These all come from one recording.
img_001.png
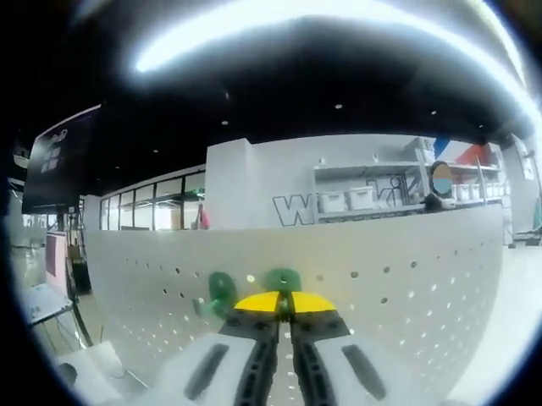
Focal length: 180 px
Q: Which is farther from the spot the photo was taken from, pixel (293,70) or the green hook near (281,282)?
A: Pixel (293,70).
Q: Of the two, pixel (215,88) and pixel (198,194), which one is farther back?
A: Pixel (198,194).
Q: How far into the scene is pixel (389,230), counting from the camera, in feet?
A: ~0.4 ft.
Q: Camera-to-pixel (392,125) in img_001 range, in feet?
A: ~7.8 ft.
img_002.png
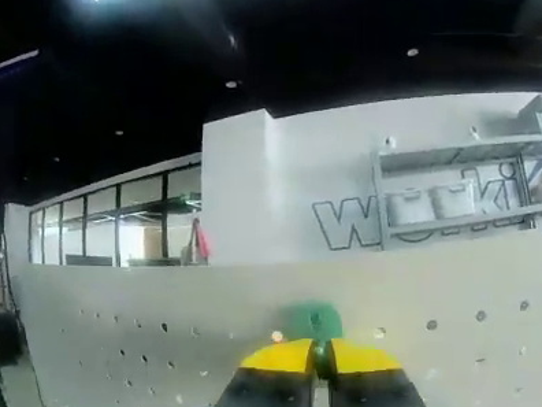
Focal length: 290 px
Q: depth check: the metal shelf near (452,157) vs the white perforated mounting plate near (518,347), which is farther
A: The metal shelf.
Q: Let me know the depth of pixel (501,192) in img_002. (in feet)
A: ~6.9 ft.
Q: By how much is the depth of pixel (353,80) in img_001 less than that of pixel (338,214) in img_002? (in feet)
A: 3.1 ft.
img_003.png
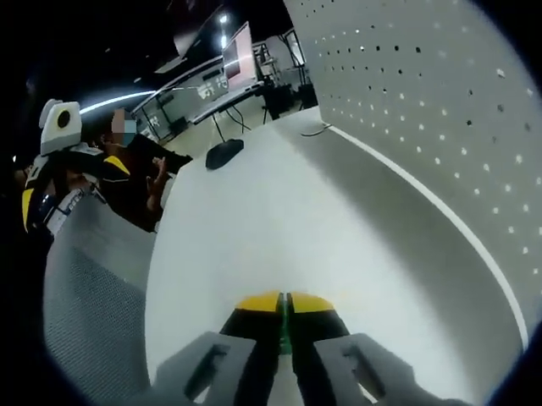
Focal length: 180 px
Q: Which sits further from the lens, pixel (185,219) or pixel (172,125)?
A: Pixel (172,125).
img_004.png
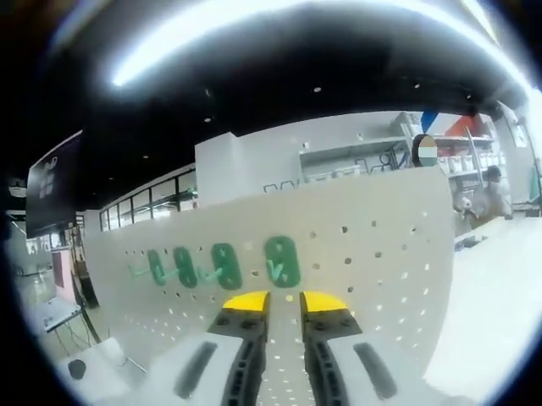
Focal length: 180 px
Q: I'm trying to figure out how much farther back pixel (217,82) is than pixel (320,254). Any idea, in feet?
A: ~4.9 ft.
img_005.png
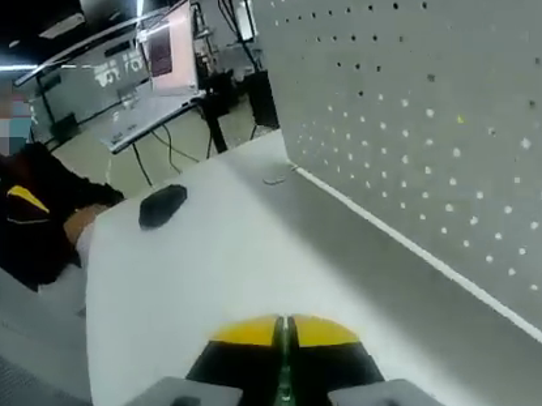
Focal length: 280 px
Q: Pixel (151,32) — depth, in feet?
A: ~2.2 ft.
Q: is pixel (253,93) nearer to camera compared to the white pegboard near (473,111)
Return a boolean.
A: False
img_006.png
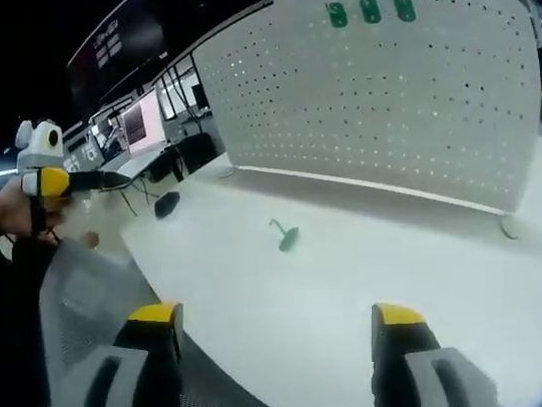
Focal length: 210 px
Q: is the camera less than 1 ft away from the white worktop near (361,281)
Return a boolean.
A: True
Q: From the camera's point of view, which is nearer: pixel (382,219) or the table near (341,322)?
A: The table near (341,322).
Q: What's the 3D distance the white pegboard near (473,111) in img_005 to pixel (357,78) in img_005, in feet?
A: ~0.4 ft.
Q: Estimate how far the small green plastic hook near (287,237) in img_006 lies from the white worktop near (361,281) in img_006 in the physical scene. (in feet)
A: ~0.4 ft.
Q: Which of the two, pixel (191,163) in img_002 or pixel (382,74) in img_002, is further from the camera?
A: Pixel (191,163) in img_002.
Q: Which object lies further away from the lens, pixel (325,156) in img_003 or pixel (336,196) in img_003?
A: Pixel (325,156) in img_003.
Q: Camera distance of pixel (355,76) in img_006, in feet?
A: ~0.9 ft.
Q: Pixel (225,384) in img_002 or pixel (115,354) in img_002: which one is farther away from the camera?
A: Pixel (115,354) in img_002.
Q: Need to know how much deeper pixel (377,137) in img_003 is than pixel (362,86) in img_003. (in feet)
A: ~0.1 ft.
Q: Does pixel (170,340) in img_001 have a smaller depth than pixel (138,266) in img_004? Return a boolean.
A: True
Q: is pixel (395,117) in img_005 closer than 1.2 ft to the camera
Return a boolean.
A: True
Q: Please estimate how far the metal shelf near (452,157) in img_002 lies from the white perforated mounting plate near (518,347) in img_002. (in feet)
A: ~7.8 ft.
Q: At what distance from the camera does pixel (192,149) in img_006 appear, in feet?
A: ~8.5 ft.
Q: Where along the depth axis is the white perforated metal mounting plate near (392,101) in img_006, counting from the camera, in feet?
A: ~0.8 ft.
